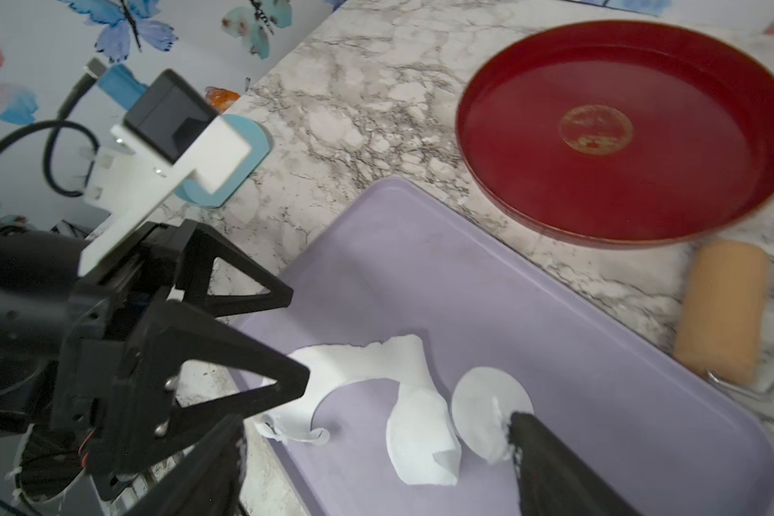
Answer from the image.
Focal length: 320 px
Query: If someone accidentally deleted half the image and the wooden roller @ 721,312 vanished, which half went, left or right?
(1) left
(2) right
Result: (2) right
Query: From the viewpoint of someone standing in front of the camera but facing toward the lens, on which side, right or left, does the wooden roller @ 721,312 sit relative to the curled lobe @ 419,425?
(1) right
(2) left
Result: (2) left
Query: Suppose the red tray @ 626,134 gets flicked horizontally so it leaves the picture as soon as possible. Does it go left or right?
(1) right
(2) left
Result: (1) right
